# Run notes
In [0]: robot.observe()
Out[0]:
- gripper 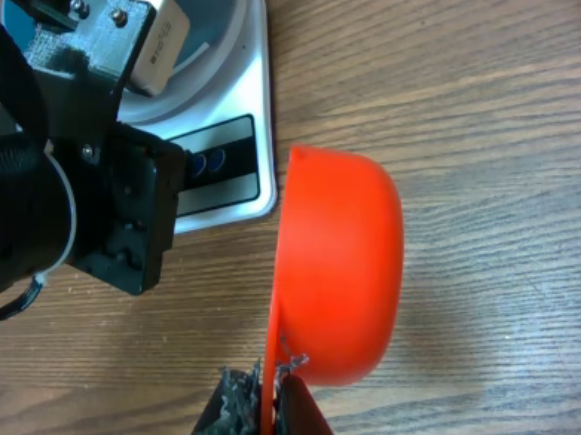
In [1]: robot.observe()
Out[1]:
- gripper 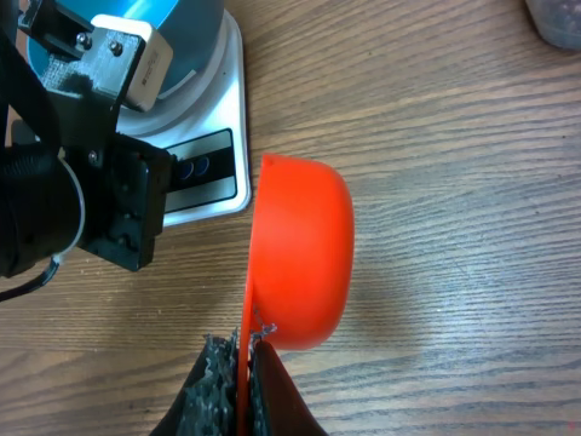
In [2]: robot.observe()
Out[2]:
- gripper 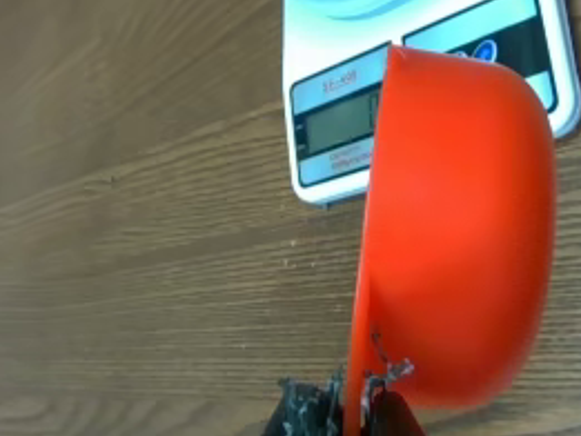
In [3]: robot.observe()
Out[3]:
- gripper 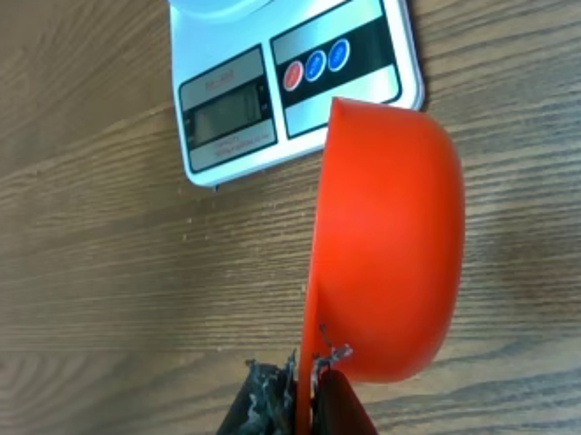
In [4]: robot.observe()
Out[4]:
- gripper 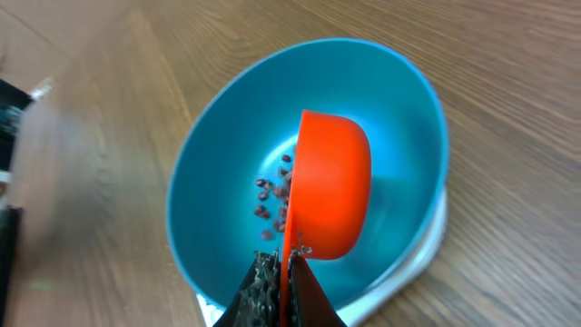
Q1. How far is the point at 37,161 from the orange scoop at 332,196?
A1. 71.1 centimetres.

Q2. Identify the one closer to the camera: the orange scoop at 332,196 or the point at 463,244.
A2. The orange scoop at 332,196.

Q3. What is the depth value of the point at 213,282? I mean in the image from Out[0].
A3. 29.8 centimetres.

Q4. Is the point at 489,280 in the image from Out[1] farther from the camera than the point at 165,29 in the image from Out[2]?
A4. No.

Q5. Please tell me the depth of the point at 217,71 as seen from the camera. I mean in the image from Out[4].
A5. 43.0 centimetres.

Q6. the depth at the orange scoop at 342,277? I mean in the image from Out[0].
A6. 9.7 centimetres.

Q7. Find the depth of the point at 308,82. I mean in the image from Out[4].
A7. 21.9 centimetres.

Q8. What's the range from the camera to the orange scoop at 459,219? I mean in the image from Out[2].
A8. 9.6 centimetres.

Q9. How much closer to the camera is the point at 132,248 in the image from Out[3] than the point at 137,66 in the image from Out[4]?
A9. 18.6 centimetres.

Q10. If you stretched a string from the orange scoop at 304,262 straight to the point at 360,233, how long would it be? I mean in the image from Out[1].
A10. 16.8 centimetres.

